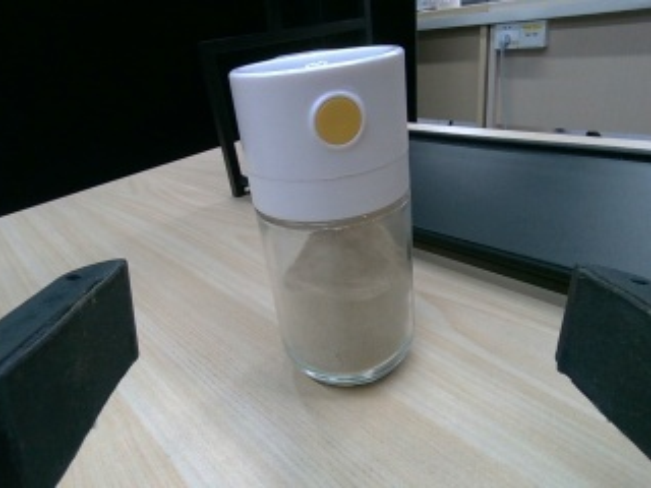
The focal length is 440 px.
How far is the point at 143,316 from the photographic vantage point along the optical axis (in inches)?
10.72

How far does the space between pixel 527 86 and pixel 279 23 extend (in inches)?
52.98

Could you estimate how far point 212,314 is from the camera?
10.48 inches

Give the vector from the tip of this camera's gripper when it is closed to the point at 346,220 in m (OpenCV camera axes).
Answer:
(0.004, -0.015, 0.044)

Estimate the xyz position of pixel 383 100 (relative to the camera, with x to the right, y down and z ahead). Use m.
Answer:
(0.019, -0.047, 0.145)

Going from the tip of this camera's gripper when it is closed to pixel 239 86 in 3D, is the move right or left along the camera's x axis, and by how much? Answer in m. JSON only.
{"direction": "left", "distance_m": 0.032}

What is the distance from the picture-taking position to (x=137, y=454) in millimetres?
180

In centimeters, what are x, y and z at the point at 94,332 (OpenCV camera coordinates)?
(-4.1, 1.6, 7.5)

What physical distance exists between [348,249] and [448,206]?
0.216 meters

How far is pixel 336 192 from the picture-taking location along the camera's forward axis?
0.151 meters

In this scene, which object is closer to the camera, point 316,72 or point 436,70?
point 316,72

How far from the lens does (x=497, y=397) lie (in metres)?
0.192

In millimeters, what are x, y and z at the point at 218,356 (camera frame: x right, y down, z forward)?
(-57, 60, 231)

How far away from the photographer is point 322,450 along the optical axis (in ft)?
0.575

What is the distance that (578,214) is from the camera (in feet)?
1.058

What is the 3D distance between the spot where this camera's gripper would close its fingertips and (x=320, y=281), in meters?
0.058

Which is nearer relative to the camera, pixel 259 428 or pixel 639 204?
pixel 259 428

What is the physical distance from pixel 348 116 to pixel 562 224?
232 millimetres

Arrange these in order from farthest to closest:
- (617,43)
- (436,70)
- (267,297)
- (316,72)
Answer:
(436,70), (617,43), (267,297), (316,72)

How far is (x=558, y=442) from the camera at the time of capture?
17.0cm

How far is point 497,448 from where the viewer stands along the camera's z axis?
0.557 ft

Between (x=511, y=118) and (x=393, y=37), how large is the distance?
512 mm

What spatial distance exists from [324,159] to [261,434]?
0.118m

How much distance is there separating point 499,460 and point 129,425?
155mm

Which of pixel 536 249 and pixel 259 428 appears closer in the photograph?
pixel 259 428

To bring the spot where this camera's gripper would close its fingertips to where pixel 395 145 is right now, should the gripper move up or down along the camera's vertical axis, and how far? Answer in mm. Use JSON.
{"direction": "up", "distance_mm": 41}

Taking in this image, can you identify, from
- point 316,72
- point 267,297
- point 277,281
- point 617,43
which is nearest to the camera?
point 316,72
